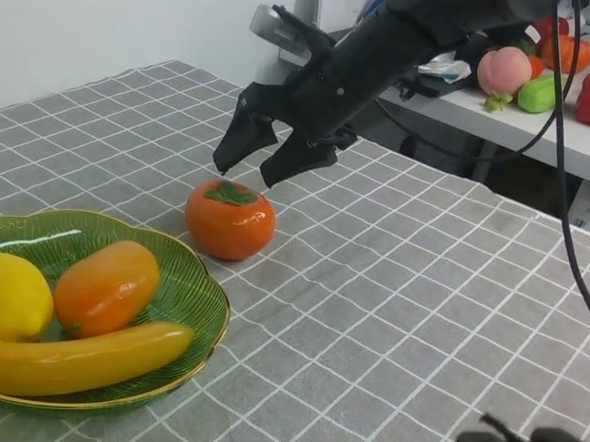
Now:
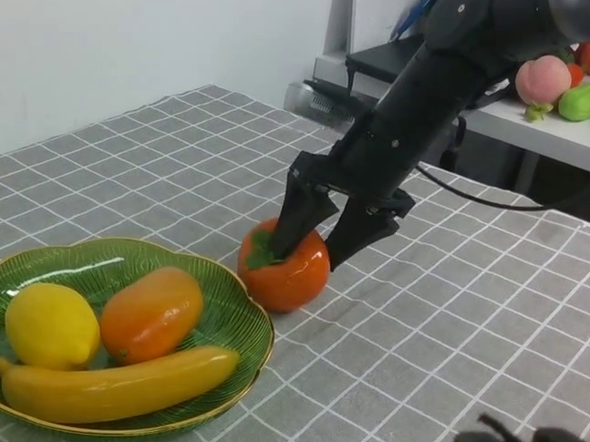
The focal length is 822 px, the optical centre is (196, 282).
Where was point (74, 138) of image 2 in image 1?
[33, 107]
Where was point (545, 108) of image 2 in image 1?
[505, 99]
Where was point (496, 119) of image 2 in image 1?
[456, 108]
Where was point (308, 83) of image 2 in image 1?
[273, 64]
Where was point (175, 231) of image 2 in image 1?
[134, 205]
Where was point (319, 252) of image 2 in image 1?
moved
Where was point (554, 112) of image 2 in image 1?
[514, 103]
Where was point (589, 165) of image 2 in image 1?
[549, 158]
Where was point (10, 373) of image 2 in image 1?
out of view
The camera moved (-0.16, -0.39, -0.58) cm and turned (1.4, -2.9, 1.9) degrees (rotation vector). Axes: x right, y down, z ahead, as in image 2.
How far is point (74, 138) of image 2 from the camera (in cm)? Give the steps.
In image 1: (33, 107)
Lens distortion: small
Corrected for the turn = (33, 107) rotated by (-1.4, 2.9, -1.9) degrees = (71, 134)
Shift in y = 134 − 138 = -4 px, too small to triangulate
Depth ≈ 105.2 cm
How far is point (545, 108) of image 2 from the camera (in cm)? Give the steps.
In image 1: (505, 99)
Lens distortion: small
Corrected for the turn = (505, 99) rotated by (-1.4, 2.9, -1.9) degrees = (546, 105)
Shift in y = 105 − 108 = -3 px, too small to triangulate
Depth ≈ 127.1 cm
